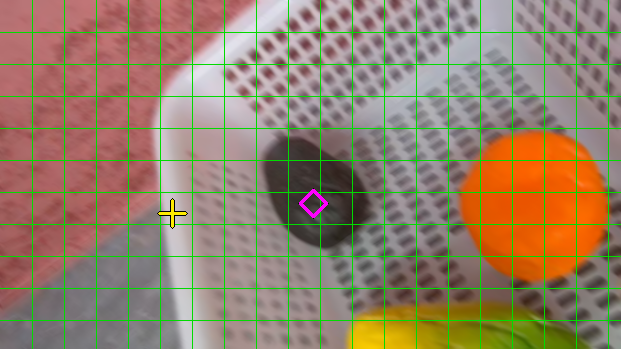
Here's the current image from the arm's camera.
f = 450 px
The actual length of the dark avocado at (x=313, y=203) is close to 0.079 meters.
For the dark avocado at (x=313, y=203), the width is 0.051 meters.
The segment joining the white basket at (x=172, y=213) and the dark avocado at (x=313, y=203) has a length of 0.080 meters.
